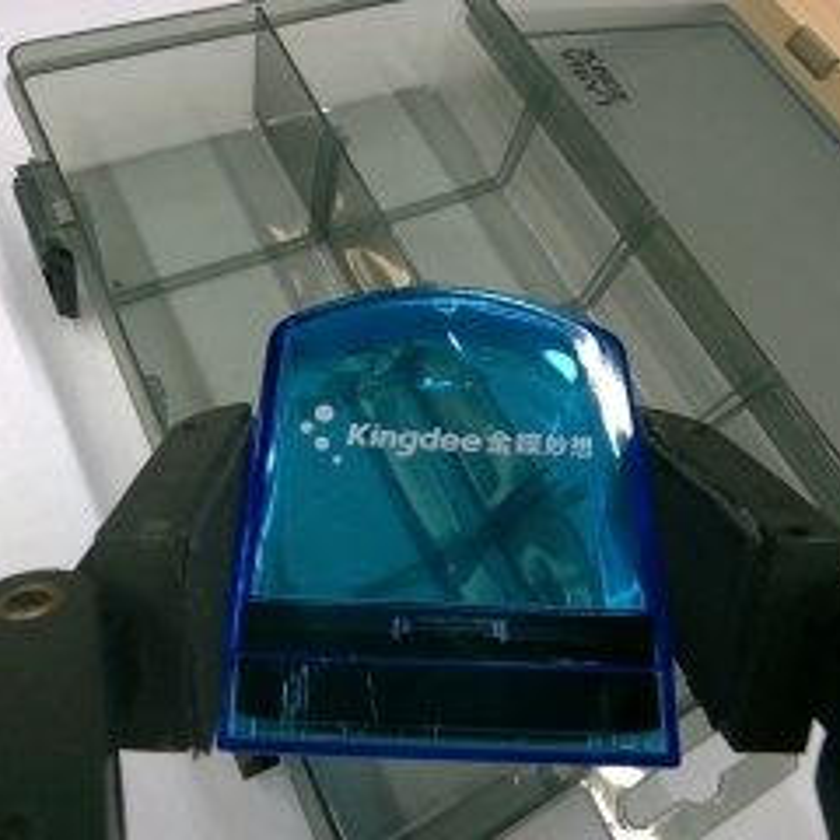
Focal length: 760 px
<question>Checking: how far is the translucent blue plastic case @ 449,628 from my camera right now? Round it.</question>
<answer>7cm</answer>
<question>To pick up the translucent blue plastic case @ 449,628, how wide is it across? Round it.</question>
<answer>4cm</answer>
